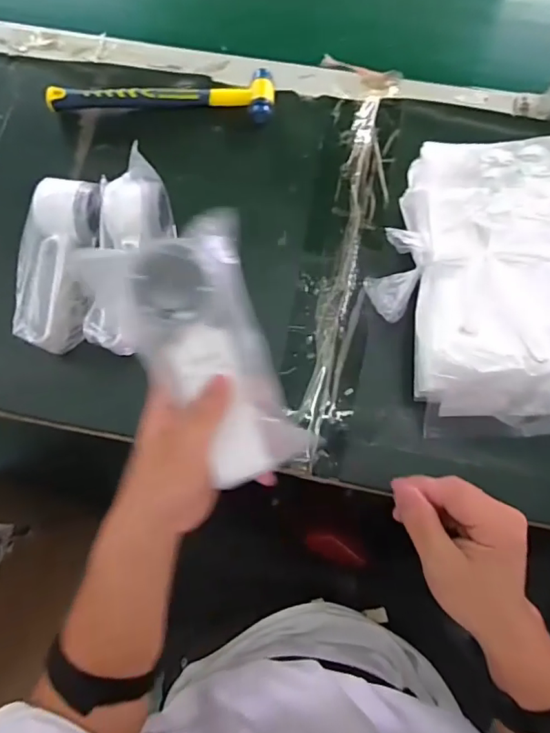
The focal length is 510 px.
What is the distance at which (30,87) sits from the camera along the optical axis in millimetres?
573

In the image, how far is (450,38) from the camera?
1061 mm

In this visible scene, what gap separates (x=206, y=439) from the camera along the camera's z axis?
1.113ft

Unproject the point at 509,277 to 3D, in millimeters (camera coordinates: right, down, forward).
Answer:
(201, -77, 435)

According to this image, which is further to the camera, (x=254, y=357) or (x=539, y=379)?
(x=539, y=379)

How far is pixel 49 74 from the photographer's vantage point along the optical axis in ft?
1.897

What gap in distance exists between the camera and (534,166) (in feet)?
1.528

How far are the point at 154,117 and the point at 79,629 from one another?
0.502m

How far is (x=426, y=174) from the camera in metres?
0.461

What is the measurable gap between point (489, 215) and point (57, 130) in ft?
1.533

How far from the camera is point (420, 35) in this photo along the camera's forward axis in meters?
1.086

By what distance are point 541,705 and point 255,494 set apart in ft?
1.616

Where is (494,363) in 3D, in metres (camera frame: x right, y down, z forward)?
(0.184, -0.002, 0.426)

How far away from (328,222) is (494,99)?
234mm

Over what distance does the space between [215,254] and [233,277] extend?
0.019m

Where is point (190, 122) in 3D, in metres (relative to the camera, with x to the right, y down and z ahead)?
(-0.092, -0.268, 0.555)

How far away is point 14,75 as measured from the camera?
58.1cm

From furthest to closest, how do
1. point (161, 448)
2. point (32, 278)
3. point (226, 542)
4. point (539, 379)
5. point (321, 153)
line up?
point (226, 542) > point (321, 153) > point (32, 278) > point (539, 379) > point (161, 448)

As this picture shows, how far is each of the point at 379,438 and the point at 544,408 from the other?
147 mm

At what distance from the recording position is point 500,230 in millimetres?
446

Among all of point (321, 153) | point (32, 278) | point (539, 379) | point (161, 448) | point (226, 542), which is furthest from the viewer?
point (226, 542)

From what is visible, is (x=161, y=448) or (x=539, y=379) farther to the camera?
(x=539, y=379)

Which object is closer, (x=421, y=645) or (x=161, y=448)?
(x=161, y=448)
